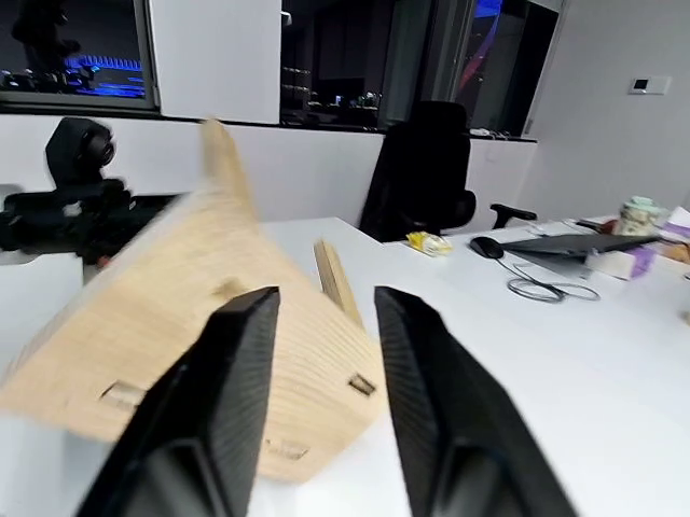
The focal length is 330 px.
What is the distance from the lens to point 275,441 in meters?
0.226

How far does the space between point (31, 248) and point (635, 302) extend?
93.5cm

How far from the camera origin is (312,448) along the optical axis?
0.246 meters

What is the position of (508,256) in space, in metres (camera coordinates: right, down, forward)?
(0.433, -0.052, 0.820)

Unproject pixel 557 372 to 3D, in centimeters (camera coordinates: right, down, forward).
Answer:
(30.8, 13.1, 45.4)

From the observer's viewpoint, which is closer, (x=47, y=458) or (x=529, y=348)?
(x=47, y=458)

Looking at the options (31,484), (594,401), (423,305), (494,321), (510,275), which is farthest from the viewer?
(510,275)

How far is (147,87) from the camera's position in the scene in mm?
1226

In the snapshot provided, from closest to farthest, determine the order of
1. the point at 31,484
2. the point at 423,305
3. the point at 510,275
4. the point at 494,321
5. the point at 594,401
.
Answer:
the point at 423,305 < the point at 31,484 < the point at 594,401 < the point at 494,321 < the point at 510,275

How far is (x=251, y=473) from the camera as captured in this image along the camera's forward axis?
0.075m

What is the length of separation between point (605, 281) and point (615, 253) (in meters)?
0.076

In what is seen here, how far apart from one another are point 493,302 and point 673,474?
332 millimetres

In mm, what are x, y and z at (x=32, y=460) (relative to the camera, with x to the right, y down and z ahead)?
(-274, 166, 291)

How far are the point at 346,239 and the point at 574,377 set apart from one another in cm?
54.4

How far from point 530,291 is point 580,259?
0.988 ft

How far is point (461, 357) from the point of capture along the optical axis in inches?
2.65

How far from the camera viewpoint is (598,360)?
1.597 feet

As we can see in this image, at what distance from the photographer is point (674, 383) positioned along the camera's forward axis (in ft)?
1.474

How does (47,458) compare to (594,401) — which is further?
(594,401)

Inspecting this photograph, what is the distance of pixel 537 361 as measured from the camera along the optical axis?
47.2 cm

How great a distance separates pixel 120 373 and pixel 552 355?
540 mm

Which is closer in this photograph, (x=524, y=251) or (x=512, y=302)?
(x=512, y=302)

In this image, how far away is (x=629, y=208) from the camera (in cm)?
87.5
